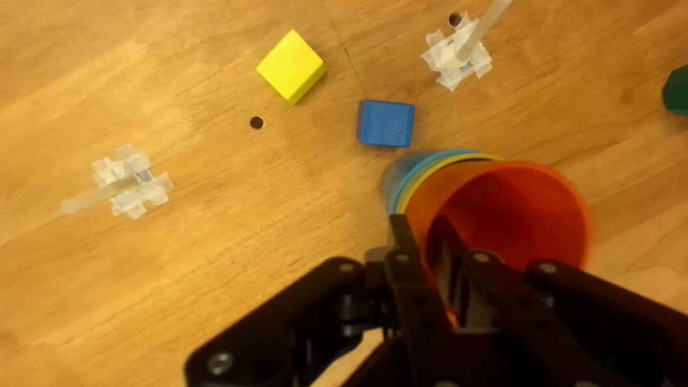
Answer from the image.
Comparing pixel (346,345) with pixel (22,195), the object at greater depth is pixel (22,195).
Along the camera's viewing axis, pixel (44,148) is 10.9 inches out.
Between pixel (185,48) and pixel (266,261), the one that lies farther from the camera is pixel (266,261).
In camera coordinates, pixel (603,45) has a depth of 11.8 inches.
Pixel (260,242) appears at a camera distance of 12.2 inches.
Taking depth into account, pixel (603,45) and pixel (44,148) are 16.3 inches apart.
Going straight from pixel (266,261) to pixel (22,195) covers 7.0 inches.
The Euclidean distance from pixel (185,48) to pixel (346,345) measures 9.3 inches.
